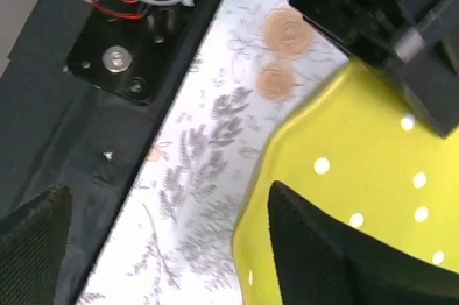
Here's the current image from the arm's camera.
| the yellow-green dotted plate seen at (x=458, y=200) forward offset from the gripper tips along the tool axis | 0.037 m |
| the yellow-green dotted plate lateral side relative to the gripper | Right |
